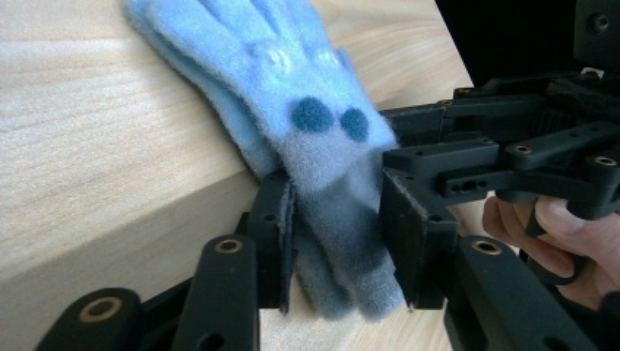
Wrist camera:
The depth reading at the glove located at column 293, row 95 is 4.1 in.
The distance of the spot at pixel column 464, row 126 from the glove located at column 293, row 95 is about 3.8 in.
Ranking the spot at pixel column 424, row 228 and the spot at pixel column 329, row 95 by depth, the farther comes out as the spot at pixel column 329, row 95.
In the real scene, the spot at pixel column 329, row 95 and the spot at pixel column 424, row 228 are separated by 2.5 in, point to point.
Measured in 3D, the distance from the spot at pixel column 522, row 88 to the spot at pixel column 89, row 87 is 7.4 in.
